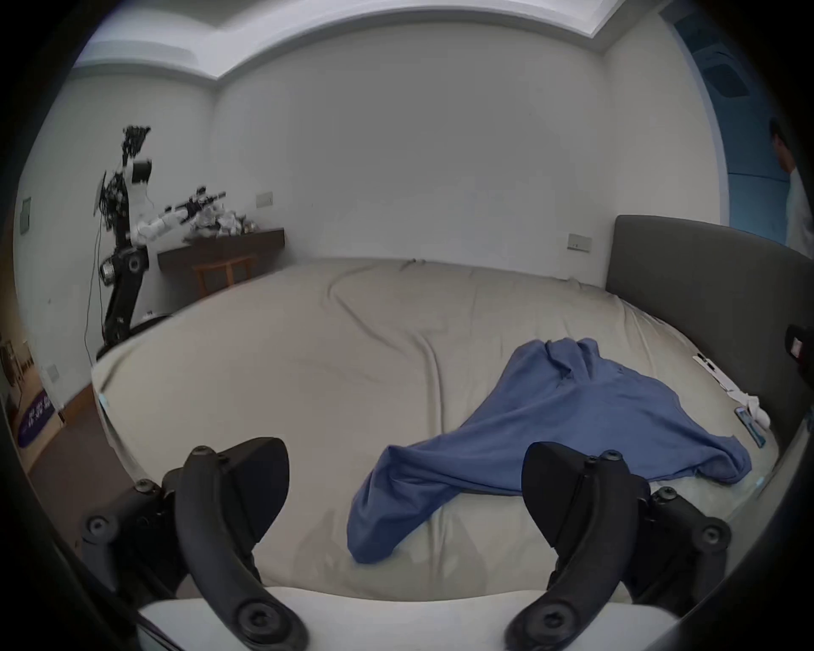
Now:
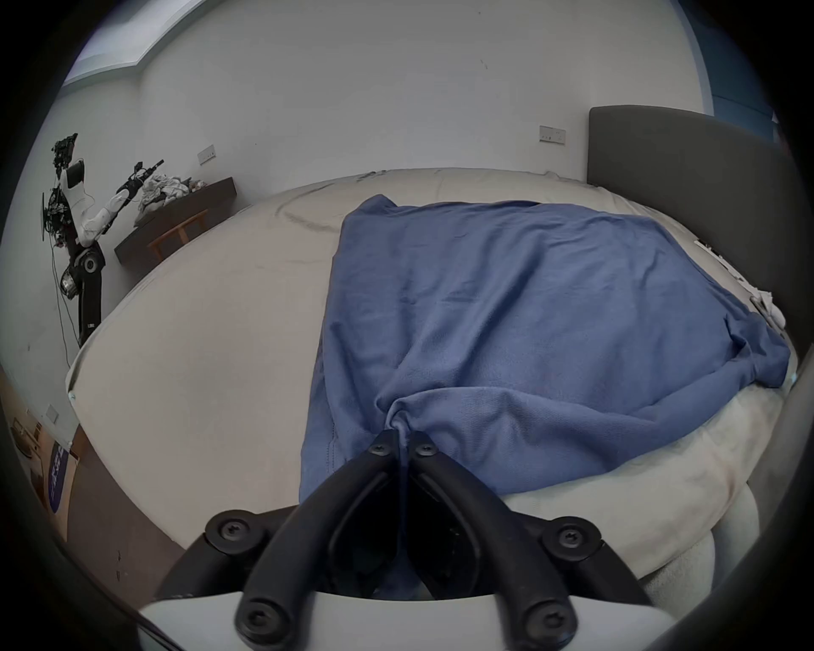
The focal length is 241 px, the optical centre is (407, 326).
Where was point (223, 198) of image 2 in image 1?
[271, 247]
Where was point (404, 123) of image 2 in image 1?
[449, 219]
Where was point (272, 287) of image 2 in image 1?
[346, 397]
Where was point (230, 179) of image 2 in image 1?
[282, 231]
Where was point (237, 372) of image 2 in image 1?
[331, 469]
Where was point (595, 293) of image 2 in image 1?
[576, 440]
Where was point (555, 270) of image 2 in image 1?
[552, 420]
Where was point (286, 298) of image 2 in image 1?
[361, 414]
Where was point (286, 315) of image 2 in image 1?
[365, 430]
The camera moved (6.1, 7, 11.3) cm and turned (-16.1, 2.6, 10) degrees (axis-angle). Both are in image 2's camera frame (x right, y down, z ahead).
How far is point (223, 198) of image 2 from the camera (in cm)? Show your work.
In image 1: (271, 247)
Lens distortion: too large to triangulate
Estimated depth ~ 109.5 cm
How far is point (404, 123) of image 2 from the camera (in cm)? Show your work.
In image 1: (449, 219)
Lens distortion: too large to triangulate
Estimated depth ~ 98.0 cm
